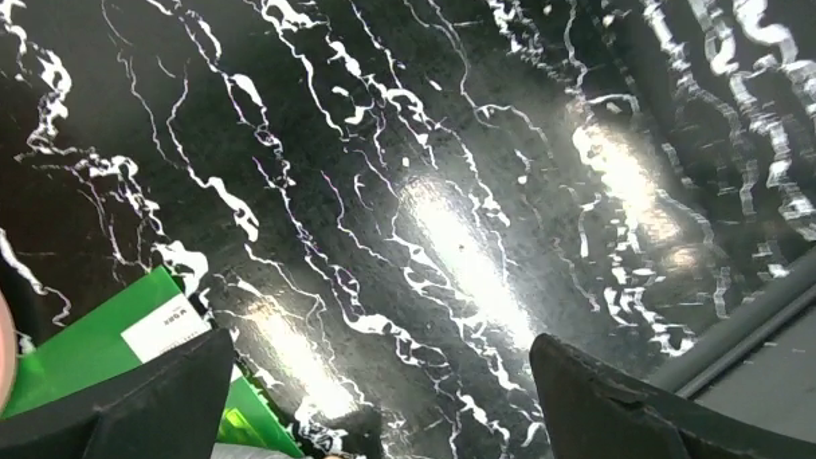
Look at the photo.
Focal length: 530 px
The lateral correction needed for the green packet is to the left.
The forward offset of the green packet from the gripper's fingertips along the tool axis is 129 millimetres.
